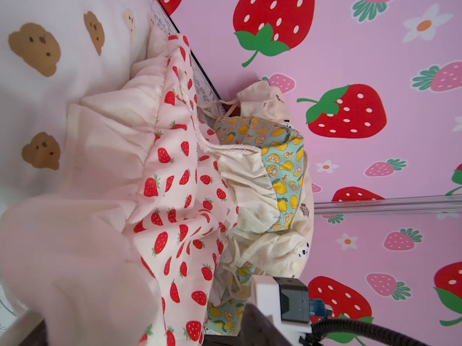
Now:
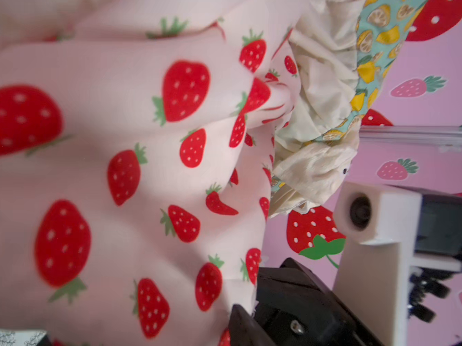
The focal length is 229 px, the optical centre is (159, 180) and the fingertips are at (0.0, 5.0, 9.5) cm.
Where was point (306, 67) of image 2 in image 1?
[236, 191]
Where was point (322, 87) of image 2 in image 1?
[250, 201]
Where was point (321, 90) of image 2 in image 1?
[250, 203]
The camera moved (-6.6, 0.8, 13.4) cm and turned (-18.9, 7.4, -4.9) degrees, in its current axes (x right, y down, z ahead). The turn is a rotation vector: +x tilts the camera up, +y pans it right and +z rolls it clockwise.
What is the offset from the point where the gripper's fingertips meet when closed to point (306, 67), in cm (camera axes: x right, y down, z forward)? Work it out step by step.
In image 1: (236, 191)
Lens distortion: small
Without the rotation = (236, 191) rotated by (18.9, -7.4, 4.9) degrees = (208, 120)
Shift in x = 208 - 306 = -98 px
Pixels from centre = 208 - 159 = 49 px
Depth = (focal length * move right - pixels from centre * move ahead) / shift = (229 * (-6.6) - 49 * 13.4) / (-98) = (-1511.4 - 656.6) / (-98) = -2168 / (-98) = 22.1 cm
Right of the camera ≈ 14.2 cm
Down from the camera ≈ -10.3 cm
Offset = (right, down, depth) - fingertips = (14.2, -10.3, 22.1) - (0.0, 5.0, 9.5) = (14.2, -15.3, 12.6) cm
Between the fingers? no
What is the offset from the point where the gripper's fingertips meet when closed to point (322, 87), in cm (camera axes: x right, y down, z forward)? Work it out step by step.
In image 1: (250, 201)
Lens distortion: small
Without the rotation = (250, 201) rotated by (18.9, -7.4, 4.9) degrees = (220, 131)
Shift in x = 220 - 322 = -102 px
Pixels from centre = 220 - 159 = 61 px
Depth = (focal length * move right - pixels from centre * move ahead) / shift = (229 * (-6.6) - 61 * 13.4) / (-102) = (-1511.4 - 817.4) / (-102) = -2328.8 / (-102) = 22.8 cm
Right of the camera ≈ 16.3 cm
Down from the camera ≈ -8.8 cm
Offset = (right, down, depth) - fingertips = (16.3, -8.8, 22.8) - (0.0, 5.0, 9.5) = (16.3, -13.8, 13.3) cm
Between the fingers? no
